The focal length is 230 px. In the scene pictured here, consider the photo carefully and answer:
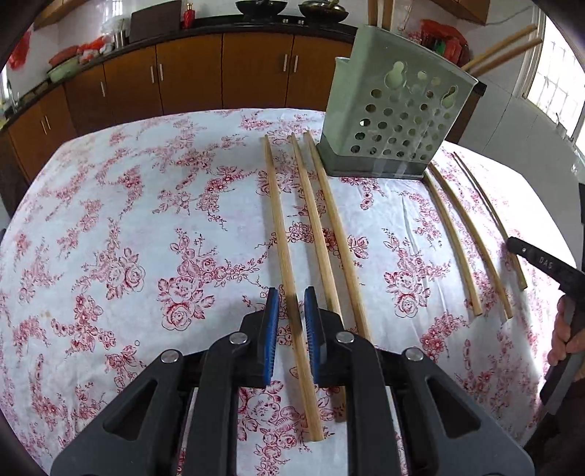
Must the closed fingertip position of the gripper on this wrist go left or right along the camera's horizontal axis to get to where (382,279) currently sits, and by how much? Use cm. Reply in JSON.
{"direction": "right", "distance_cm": 6.2}

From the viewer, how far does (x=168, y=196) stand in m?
0.17

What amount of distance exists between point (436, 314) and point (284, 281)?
0.11 m

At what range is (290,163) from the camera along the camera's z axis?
0.679 feet

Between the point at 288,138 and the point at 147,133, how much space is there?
0.18m

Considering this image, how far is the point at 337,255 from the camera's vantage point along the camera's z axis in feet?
0.50

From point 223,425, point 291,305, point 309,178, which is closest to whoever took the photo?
point 223,425

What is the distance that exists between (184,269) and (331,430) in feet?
0.42

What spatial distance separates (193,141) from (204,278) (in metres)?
0.16

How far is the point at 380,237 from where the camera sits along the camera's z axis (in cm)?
16.6

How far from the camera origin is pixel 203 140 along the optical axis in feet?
0.71

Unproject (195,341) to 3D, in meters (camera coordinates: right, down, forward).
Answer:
(-0.053, 0.056, 0.106)

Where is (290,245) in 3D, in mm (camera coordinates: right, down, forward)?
(-1, 5, 152)

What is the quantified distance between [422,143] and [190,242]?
0.23 metres

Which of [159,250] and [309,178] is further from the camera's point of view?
[309,178]

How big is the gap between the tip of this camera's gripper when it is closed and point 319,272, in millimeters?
25

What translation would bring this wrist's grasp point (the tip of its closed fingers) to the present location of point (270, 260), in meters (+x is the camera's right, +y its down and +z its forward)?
(-0.014, -0.021, 0.013)

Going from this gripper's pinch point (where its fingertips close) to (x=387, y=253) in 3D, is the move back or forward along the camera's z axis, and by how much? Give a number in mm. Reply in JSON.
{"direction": "forward", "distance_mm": 28}

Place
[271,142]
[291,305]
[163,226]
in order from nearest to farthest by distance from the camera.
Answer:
[291,305]
[163,226]
[271,142]

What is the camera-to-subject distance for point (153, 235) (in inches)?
5.57

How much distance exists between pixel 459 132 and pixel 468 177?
1.77 m

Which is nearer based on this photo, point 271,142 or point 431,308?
point 431,308

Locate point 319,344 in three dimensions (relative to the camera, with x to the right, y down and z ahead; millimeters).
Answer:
(10, 39, 76)

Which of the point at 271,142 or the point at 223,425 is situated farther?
the point at 271,142

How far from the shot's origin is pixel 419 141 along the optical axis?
18.3 cm

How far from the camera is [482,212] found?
0.22 metres

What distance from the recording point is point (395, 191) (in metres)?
0.21
